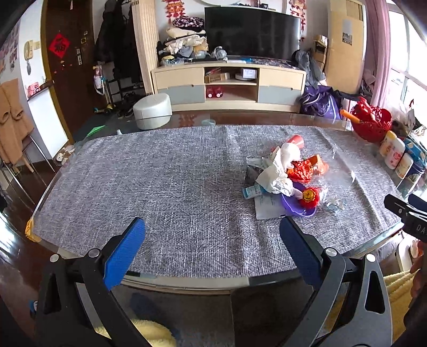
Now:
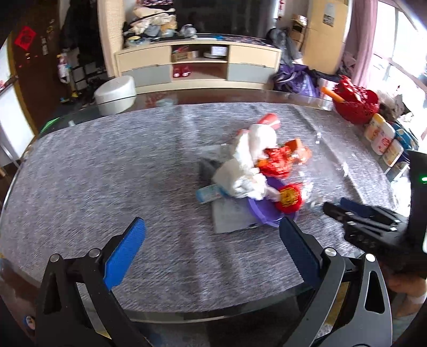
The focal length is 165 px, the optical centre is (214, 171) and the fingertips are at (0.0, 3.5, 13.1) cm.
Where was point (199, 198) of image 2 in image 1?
[245, 194]
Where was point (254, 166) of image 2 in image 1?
[285, 172]
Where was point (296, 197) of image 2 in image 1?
[315, 195]
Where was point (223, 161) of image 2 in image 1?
[263, 168]
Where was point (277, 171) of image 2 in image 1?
[301, 177]
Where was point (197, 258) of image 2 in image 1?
[242, 236]
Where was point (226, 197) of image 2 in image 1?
[264, 194]
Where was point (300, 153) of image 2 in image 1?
[319, 166]
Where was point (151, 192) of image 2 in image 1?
[206, 190]
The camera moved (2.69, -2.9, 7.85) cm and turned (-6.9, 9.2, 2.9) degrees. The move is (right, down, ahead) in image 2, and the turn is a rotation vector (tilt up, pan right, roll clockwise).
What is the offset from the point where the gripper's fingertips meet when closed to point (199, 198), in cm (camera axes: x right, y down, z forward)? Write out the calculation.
In image 1: (245, 194)
Lens distortion: small
Corrected for the turn = (245, 194) rotated by (6.9, -9.2, -2.9) degrees = (219, 173)
Parallax in y = 173 − 198 = -25 px
Pixels from centre = 173 − 171 = 2 px
Depth = (focal length × move down − pixels from centre × move ahead) / parallax = (165 × (-2.9) − 2 × 7.85) / (-25) = (-478.5 − 15.7) / (-25) = -494.2 / (-25) = 19.8 cm
Right of the camera = (x − centre x) × depth / focal length = (199 − 214) × 19.8 / 165 = -1.8 cm
Down from the camera = (y − centre y) × depth / focal length = (198 − 171) × 19.8 / 165 = 3.2 cm
From the fingertips = (right, down, depth) − fingertips = (-1.8, 3.2, 19.8) − (0.0, 3.5, 13.1) = (-1.8, -0.3, 6.7) cm
Between the fingers? no
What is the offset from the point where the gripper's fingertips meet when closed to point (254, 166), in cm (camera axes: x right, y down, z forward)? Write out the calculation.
In image 1: (285, 172)
Lens distortion: small
Corrected for the turn = (285, 172) rotated by (6.9, -9.2, -2.9) degrees = (255, 150)
Parallax in y = 150 − 166 = -16 px
Pixels from centre = 150 − 171 = -21 px
Depth = (focal length × move down − pixels from centre × move ahead) / parallax = (165 × (-2.9) − (-21) × 7.85) / (-16) = (-478.5 − (-164.85)) / (-16) = -313.65 / (-16) = 19.6 cm
Right of the camera = (x − centre x) × depth / focal length = (254 − 214) × 19.6 / 165 = 4.8 cm
Down from the camera = (y − centre y) × depth / focal length = (166 − 171) × 19.6 / 165 = -0.6 cm
From the fingertips = (right, down, depth) − fingertips = (4.8, -0.6, 19.6) − (0.0, 3.5, 13.1) = (4.8, -4.1, 6.5) cm
Between the fingers? no
